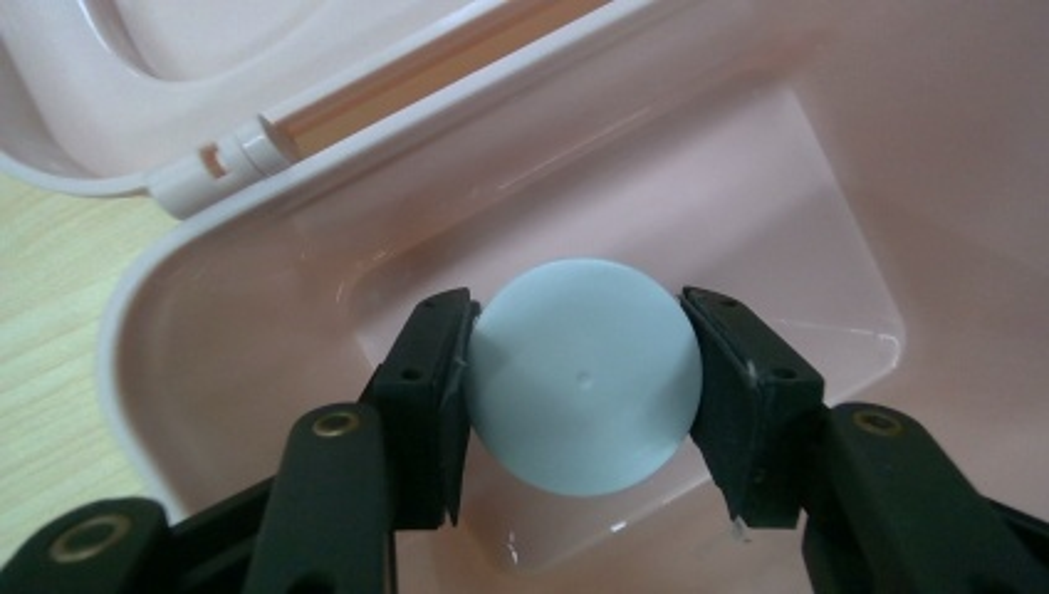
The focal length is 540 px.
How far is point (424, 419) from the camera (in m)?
0.073
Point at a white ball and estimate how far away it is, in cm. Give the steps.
Location: (585, 387)
Edge pixels: (585, 261), (585, 493)
Apparent span = 493 - 261 = 232 px
True span ≈ 3.9 cm
Depth = focal length × true span / apparent span = 540 × 3.9 / 232 = 9.1 cm
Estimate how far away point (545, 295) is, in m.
0.091
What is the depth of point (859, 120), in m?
0.200
